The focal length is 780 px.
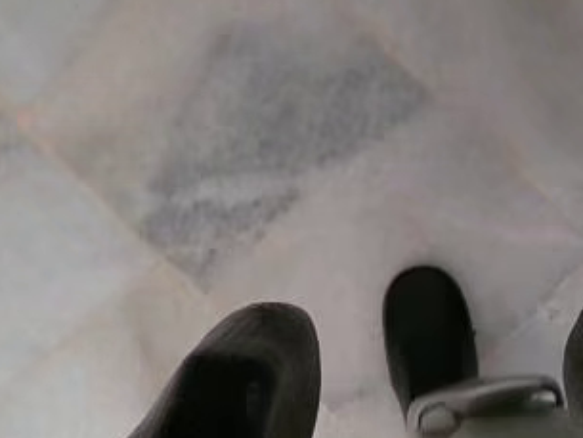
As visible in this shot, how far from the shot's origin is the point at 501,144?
63.4 cm

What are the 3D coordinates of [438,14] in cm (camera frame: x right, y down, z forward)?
(12.2, -16.8, 64.6)

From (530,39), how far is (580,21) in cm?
4.3

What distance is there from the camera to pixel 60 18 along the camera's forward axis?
0.695 meters

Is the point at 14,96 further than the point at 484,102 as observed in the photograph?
Yes

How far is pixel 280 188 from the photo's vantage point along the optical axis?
661 mm

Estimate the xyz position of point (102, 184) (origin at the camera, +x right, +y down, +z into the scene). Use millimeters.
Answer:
(-157, -28, 685)

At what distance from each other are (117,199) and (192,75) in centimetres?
12.2

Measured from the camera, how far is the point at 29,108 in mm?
698

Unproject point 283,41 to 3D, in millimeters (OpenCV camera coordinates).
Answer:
(-5, -146, 664)

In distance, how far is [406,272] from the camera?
641 millimetres

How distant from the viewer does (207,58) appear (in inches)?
26.51

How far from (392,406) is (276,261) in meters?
0.157

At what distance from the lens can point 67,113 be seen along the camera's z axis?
69.2 cm

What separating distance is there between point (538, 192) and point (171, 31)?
33.3 centimetres

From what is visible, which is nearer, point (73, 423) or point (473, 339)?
point (473, 339)

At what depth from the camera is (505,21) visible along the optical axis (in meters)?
0.637

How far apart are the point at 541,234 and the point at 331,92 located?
0.210 metres

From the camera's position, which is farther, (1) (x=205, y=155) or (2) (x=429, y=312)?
(1) (x=205, y=155)

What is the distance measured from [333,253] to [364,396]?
0.124 meters

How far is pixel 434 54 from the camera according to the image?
64.5 centimetres
